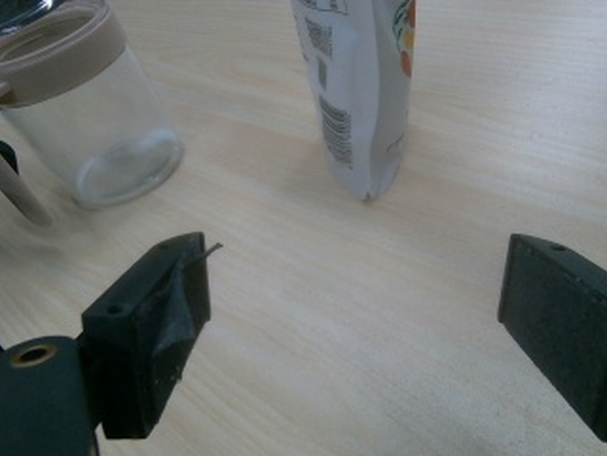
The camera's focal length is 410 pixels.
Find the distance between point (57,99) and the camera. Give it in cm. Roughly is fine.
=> Estimated at 22 cm.
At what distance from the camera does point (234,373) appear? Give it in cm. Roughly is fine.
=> Somewhere near 17 cm.
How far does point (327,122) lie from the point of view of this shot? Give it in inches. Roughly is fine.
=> The depth is 8 in.
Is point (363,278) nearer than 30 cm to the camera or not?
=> yep
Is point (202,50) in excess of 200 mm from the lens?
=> yep
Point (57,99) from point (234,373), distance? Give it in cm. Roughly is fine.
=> Somewhere around 17 cm.
